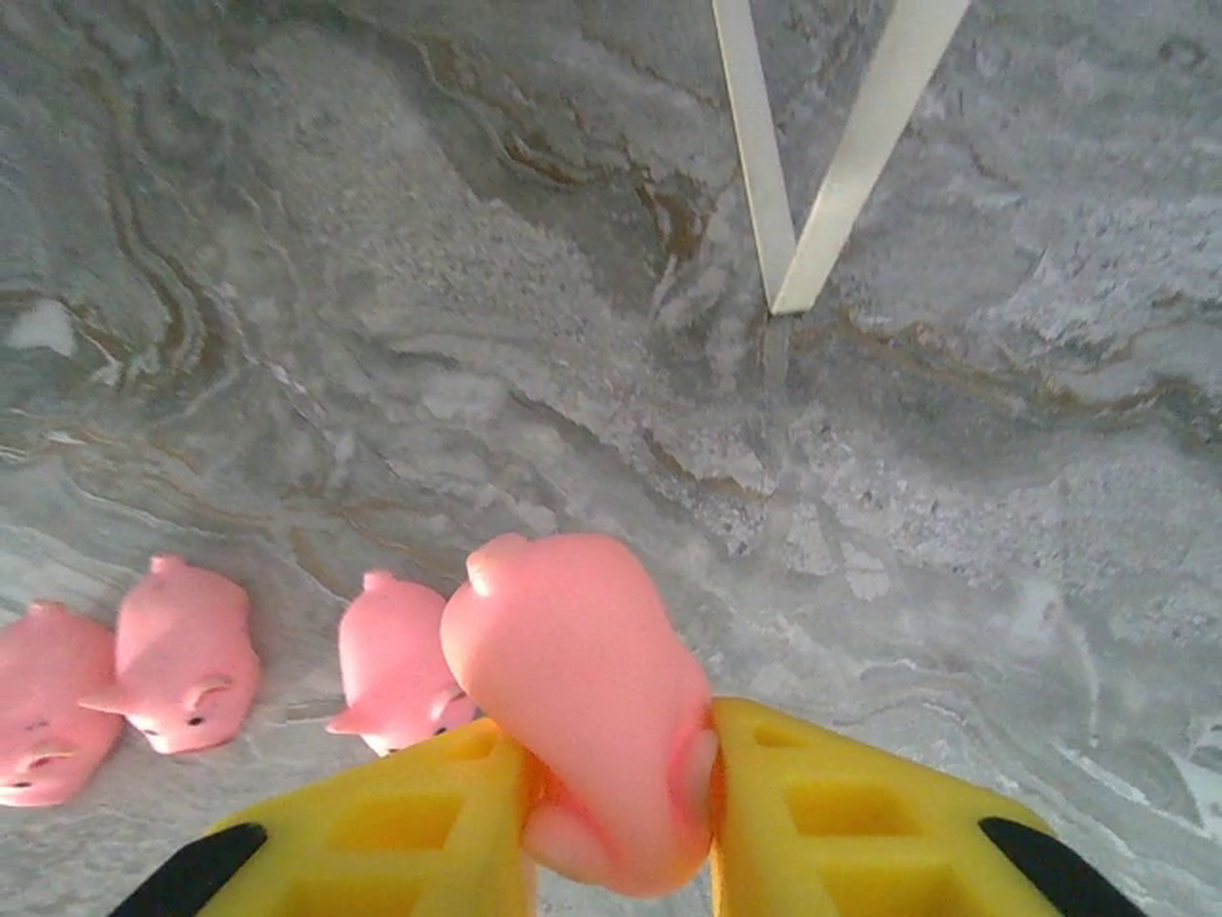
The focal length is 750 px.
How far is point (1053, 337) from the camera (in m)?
0.22
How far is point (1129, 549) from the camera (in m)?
0.20
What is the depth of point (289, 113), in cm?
24.6
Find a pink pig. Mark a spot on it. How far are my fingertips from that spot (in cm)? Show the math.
Where the fingertips would meet: at (622, 741), depth ≈ 9.3 cm
Pink pig: at (58, 654), depth ≈ 18.1 cm
Ahead = object depth - fingertip depth = 18.1 - 9.3 = 8.8 cm
Right of the fingertips ≈ -13.8 cm
Down from the fingertips ≈ 1.2 cm
Distance = sqrt(ahead^2 + right^2 + down^2) = sqrt(8.8^2 + (-13.8)^2 + 1.2^2) = 16.4 cm
